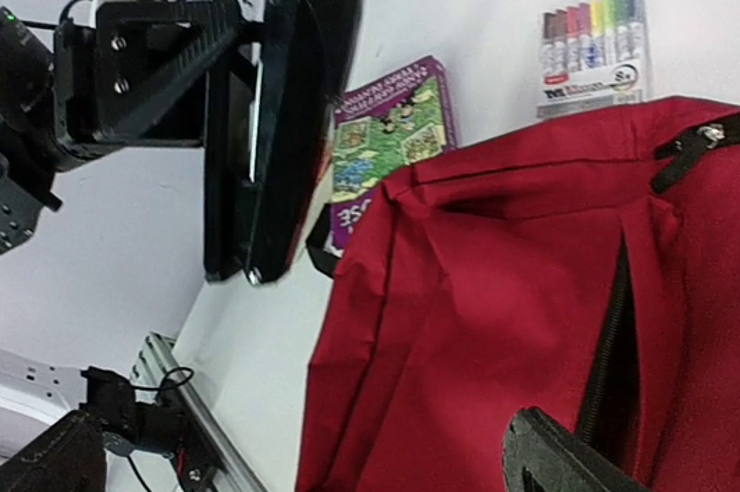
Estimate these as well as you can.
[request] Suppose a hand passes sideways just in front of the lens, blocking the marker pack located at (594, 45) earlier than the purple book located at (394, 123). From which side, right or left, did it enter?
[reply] right
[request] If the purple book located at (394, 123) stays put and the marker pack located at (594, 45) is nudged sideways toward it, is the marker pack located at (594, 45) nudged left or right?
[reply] left
